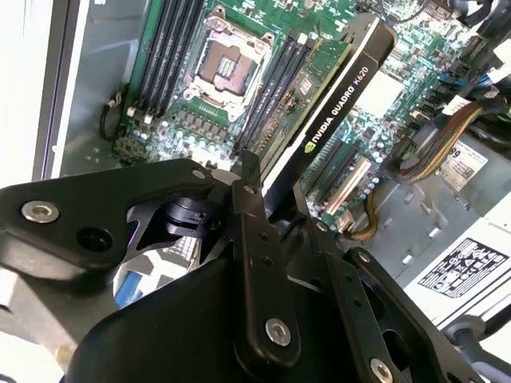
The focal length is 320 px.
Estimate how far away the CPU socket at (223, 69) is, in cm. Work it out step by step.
Actual span ≈ 8.4 cm
Edge pixels: (208, 102), (243, 29)
Span in pixels = √((243 - 208)² + (102 - 29)²) = 81 px
Depth = focal length × actual span / span in pixels = 320 × 8.4 / 81 = 33.2 cm
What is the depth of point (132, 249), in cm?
9.2
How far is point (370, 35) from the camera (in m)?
0.109
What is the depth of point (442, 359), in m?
0.079
